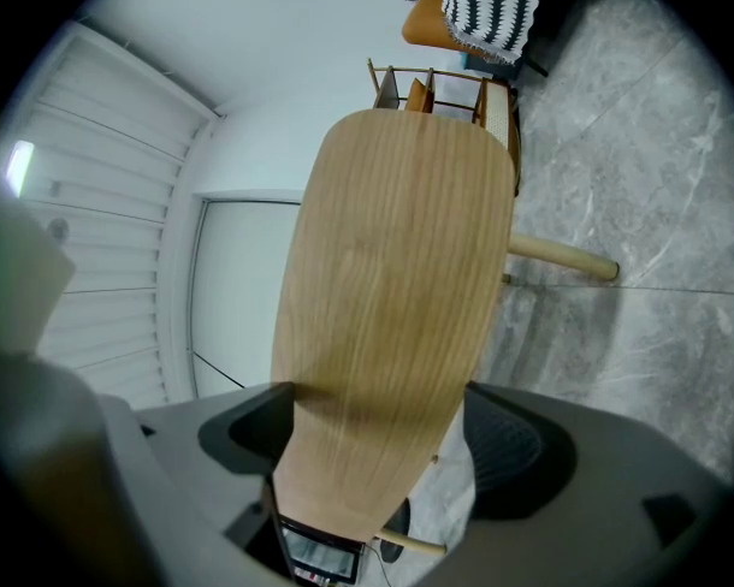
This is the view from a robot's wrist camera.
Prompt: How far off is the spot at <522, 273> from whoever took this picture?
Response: 525 mm

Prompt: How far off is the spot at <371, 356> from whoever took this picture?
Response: 82 mm

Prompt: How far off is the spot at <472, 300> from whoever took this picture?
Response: 72 mm

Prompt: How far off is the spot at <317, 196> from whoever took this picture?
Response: 84 mm

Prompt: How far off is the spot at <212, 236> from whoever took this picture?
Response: 1552 mm

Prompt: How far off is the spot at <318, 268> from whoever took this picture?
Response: 86 mm

